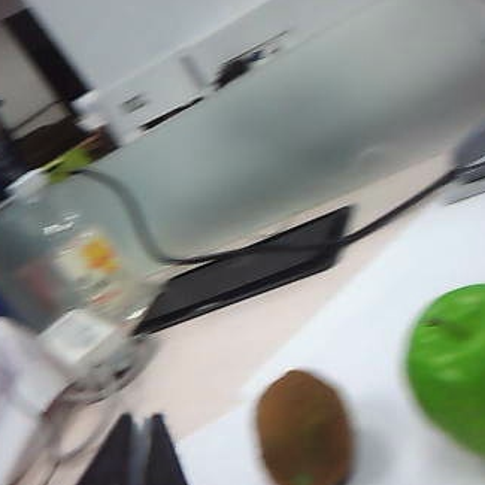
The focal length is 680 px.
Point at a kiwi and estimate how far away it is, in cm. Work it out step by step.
Location: (305, 433)
Edge pixels: (260, 443), (349, 425)
Size in the image = √((349 - 260)² + (443 - 425)²) = 91 px
Physical size ≈ 5.0 cm
Depth = focal length × physical size / size in the image = 680 × 5.0 / 91 = 37.4 cm
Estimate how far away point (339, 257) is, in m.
0.61
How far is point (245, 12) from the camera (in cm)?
84.5
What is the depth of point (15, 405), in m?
0.65
